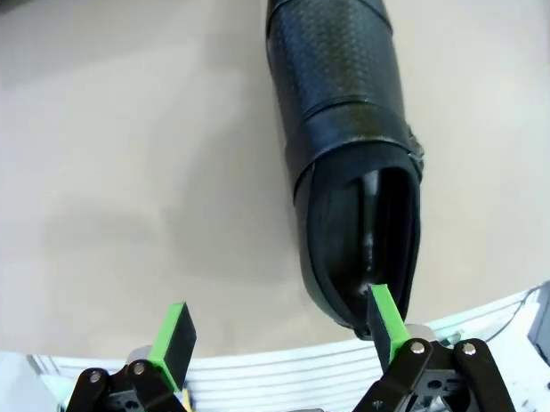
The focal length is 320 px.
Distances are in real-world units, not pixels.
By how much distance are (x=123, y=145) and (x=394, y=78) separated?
0.616 ft

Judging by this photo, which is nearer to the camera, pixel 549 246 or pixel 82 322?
pixel 82 322

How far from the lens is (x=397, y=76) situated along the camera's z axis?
17.2cm

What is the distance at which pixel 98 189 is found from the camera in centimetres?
22.4

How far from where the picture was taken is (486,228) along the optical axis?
280mm

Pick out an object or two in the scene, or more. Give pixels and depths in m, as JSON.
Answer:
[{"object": "shoe", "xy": [347, 151], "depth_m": 0.142}]

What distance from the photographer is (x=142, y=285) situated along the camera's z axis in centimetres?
25.7

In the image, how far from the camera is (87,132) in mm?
208

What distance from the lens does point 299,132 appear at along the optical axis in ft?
0.525

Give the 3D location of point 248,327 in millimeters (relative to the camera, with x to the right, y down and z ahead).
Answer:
(-24, 112, 285)

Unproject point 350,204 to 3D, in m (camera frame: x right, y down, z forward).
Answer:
(0.041, -0.001, 0.173)

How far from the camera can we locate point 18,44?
173 mm

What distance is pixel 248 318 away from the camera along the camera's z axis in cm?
28.1

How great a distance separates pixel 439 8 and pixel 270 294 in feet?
0.929

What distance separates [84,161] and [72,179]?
1.9 centimetres

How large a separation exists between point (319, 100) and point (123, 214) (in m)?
0.171

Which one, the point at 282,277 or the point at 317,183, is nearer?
the point at 317,183

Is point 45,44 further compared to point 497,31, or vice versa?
point 497,31
